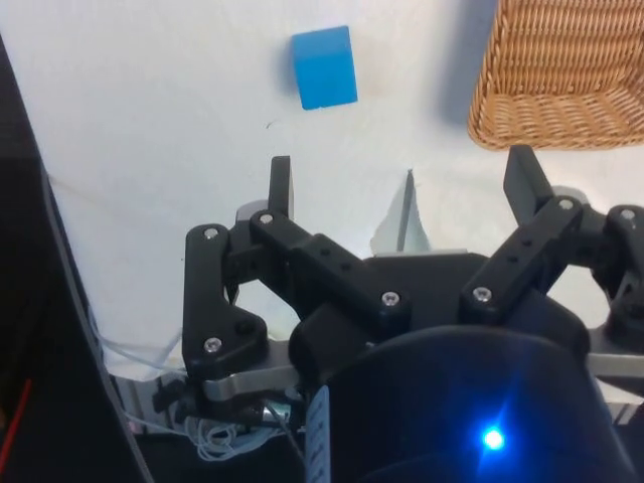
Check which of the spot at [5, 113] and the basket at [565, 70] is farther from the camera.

The spot at [5, 113].

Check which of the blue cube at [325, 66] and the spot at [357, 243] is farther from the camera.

The spot at [357, 243].

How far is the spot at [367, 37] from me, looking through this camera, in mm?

552 millimetres.

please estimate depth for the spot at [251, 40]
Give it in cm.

55 centimetres.

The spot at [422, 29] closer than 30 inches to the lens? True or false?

True.

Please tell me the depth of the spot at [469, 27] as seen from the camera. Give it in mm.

549 millimetres.

